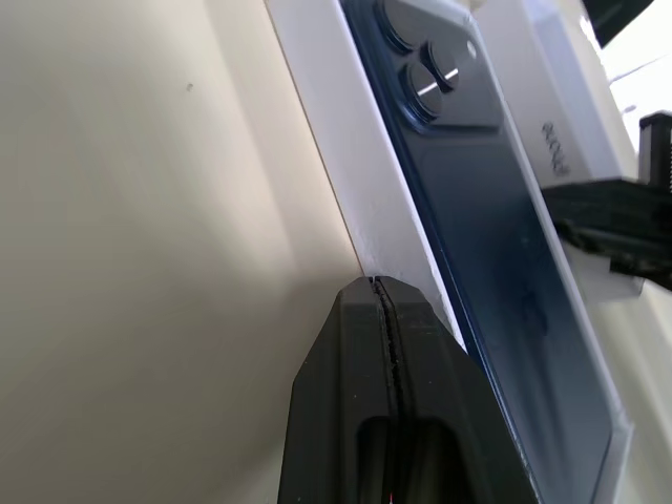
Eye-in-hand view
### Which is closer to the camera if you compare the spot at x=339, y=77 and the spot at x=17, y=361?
spot at x=17, y=361

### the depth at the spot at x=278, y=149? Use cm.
9.9

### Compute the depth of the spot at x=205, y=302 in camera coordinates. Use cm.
7.9

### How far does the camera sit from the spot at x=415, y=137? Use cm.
10.8

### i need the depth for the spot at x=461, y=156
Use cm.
12.2

